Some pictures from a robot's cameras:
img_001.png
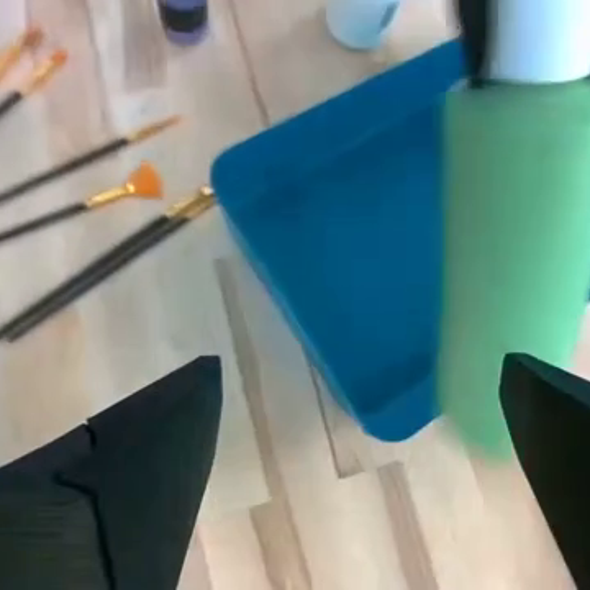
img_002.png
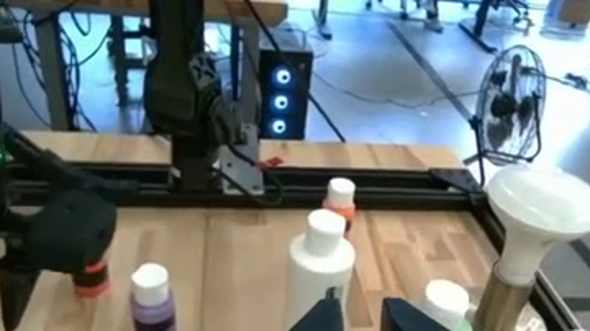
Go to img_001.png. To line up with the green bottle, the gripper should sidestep right.
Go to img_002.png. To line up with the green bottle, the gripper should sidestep right.
